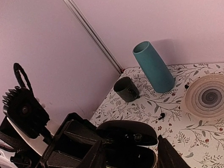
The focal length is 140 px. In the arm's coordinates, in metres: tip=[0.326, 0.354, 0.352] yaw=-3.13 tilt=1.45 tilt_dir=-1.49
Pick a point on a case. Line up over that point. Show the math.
Case: at (128, 138)
Where the gripper would land: (146, 155)
Error right in the picture ≈ -0.006 m
Error up in the picture ≈ 0.010 m
Picture right, in the arm's axes = (cos(yaw), sin(yaw)) = (cos(-3.13), sin(-3.13)) = (-1.000, -0.012)
Picture up, in the arm's axes = (-sin(yaw), cos(yaw)) = (0.012, -1.000)
Move = error right × picture right + error up × picture up = -0.006 × (-1.000, -0.012) + 0.010 × (0.012, -1.000) = (0.006, -0.010) m
Target = tip + move = (0.326, 0.354) + (0.006, -0.010) = (0.332, 0.344) m
Length of the move = √(0.006² + (-0.010)²) = 0.012 m
Lined up already (within 0.02 m)? 0.012 < 0.02, so yes
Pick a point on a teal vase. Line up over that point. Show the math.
Teal vase: at (154, 67)
Where the gripper would land: (146, 155)
Error right in the picture ≈ -0.016 m (as if seen from straight overhead; perspective puts the point's pixel right of the landing spot)
Error up in the picture ≈ 0.388 m
Picture right, in the arm's axes = (cos(yaw), sin(yaw)) = (cos(-3.13), sin(-3.13)) = (-1.000, -0.012)
Picture up, in the arm's axes = (-sin(yaw), cos(yaw)) = (0.012, -1.000)
Move = error right × picture right + error up × picture up = -0.016 × (-1.000, -0.012) + 0.388 × (0.012, -1.000) = (0.021, -0.388) m
Target = tip + move = (0.326, 0.354) + (0.021, -0.388) = (0.347, -0.034) m
Length of the move = √(0.021² + (-0.388)²) = 0.389 m
Lined up already (within 0.02 m)? 0.389 ≥ 0.02, so no
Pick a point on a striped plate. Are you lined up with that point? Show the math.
Striped plate: at (211, 96)
Where the gripper would land: (146, 155)
Error right in the picture ≈ 0.125 m
Error up in the picture ≈ 0.264 m
Picture right, in the arm's axes = (cos(yaw), sin(yaw)) = (cos(-3.13), sin(-3.13)) = (-1.000, -0.012)
Picture up, in the arm's axes = (-sin(yaw), cos(yaw)) = (0.012, -1.000)
Move = error right × picture right + error up × picture up = 0.125 × (-1.000, -0.012) + 0.264 × (0.012, -1.000) = (-0.122, -0.266) m
Target = tip + move = (0.326, 0.354) + (-0.122, -0.266) = (0.204, 0.088) m
Length of the move = √((-0.122)² + (-0.266)²) = 0.293 m
Lined up (within 0.02 m)? 0.293 ≥ 0.02, so no
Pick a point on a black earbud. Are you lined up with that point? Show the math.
Black earbud: at (161, 116)
Where the gripper would land: (146, 155)
Error right in the picture ≈ -0.065 m (as if seen from straight overhead; perspective puts the point's pixel right of the landing spot)
Error up in the picture ≈ 0.280 m
Picture right, in the arm's axes = (cos(yaw), sin(yaw)) = (cos(-3.13), sin(-3.13)) = (-1.000, -0.012)
Picture up, in the arm's axes = (-sin(yaw), cos(yaw)) = (0.012, -1.000)
Move = error right × picture right + error up × picture up = -0.065 × (-1.000, -0.012) + 0.280 × (0.012, -1.000) = (0.068, -0.279) m
Target = tip + move = (0.326, 0.354) + (0.068, -0.279) = (0.394, 0.075) m
Length of the move = √(0.068² + (-0.279)²) = 0.287 m
Lined up (within 0.02 m)? 0.287 ≥ 0.02, so no
